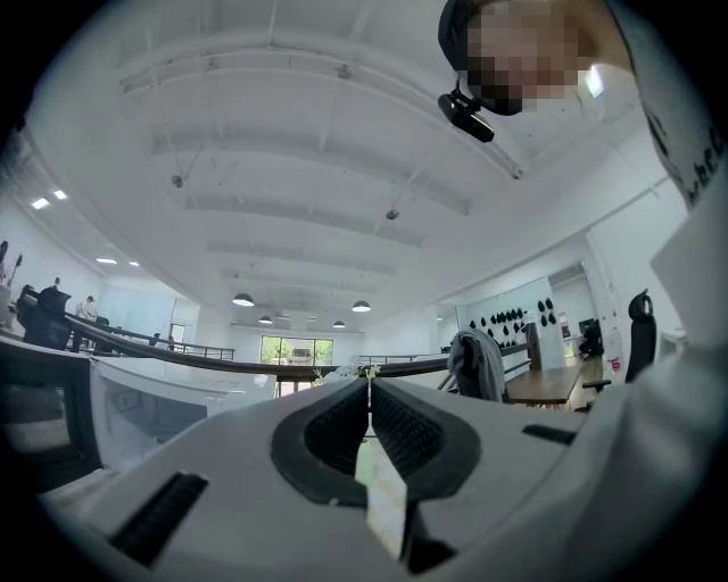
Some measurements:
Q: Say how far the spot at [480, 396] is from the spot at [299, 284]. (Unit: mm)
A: Estimated: 5291 millimetres.
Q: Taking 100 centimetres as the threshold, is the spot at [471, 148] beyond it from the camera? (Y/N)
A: Y.
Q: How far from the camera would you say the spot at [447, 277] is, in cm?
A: 365.5 centimetres from the camera.
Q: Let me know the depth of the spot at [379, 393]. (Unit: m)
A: 0.093 metres from the camera.
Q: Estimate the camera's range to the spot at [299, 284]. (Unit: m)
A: Looks like 5.147 metres.
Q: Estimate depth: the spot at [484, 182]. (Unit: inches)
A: 90.5 inches, roughly.
